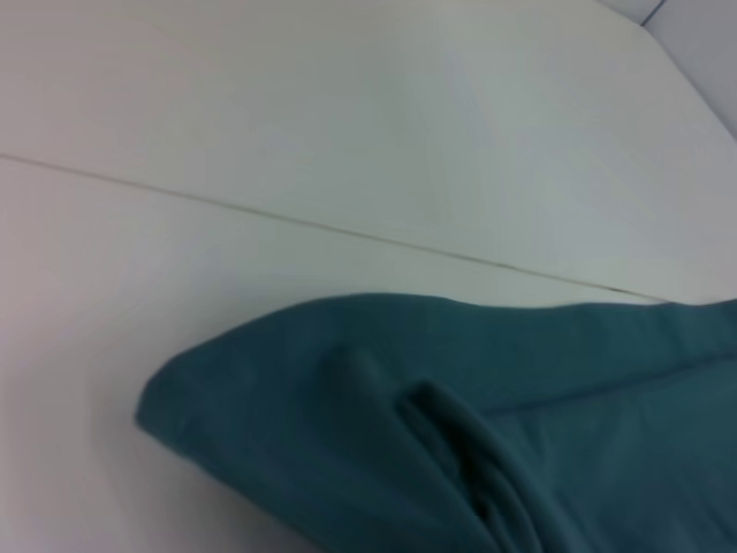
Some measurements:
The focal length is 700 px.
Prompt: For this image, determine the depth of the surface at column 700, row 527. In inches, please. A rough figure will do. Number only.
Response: 14

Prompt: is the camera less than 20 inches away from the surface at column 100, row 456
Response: Yes.

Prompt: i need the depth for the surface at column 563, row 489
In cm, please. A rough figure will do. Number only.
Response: 33

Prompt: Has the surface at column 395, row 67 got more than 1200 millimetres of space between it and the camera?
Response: No.

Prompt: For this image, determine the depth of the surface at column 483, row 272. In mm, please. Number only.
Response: 411

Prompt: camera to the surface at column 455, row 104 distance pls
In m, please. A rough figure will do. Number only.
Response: 0.54

